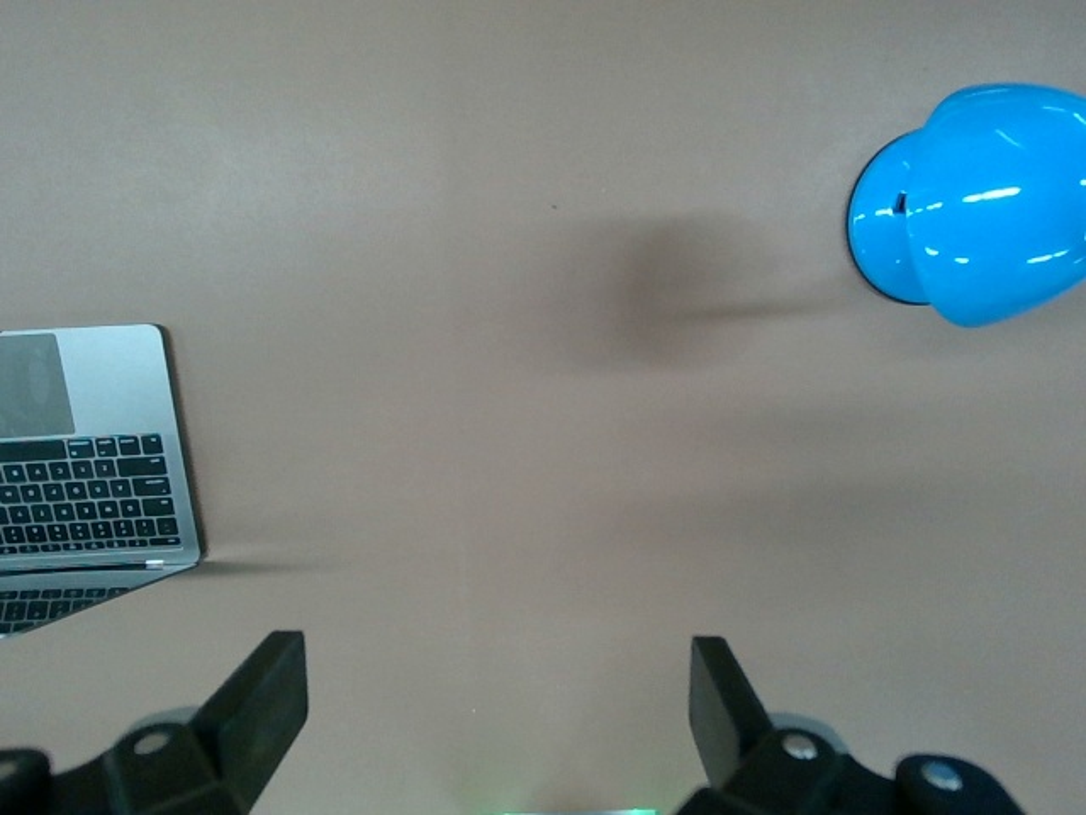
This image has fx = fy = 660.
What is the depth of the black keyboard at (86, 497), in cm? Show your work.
Actual span ≈ 10.1 cm
Opposite edges: (82, 439), (90, 551)
Span in the image = sqrt((90 - 82)^2 + (551 - 439)^2) = 112 px
Depth = focal length * actual span / span in the image = 660 * 10.1 / 112 = 59.5 cm
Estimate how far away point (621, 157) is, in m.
0.525
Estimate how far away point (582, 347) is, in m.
0.555
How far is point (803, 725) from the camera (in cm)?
63.6
